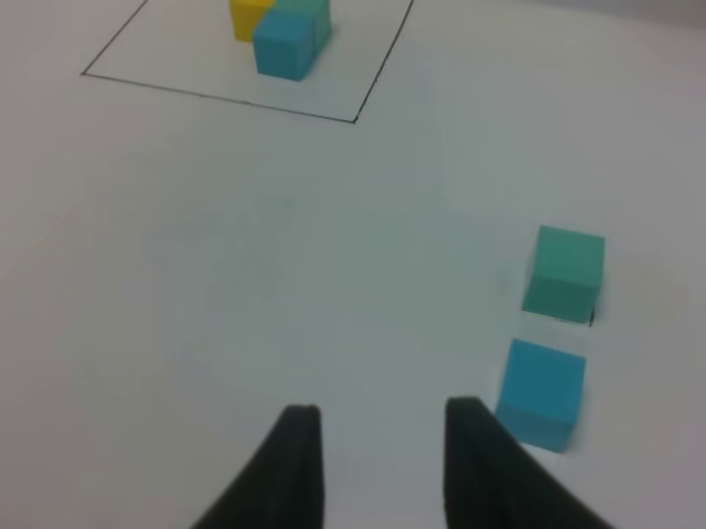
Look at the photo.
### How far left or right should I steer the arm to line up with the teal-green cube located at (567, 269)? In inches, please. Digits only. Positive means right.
5.0

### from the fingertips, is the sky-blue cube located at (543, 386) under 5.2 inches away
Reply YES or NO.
NO

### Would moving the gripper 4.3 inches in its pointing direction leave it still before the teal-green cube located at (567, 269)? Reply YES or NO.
YES

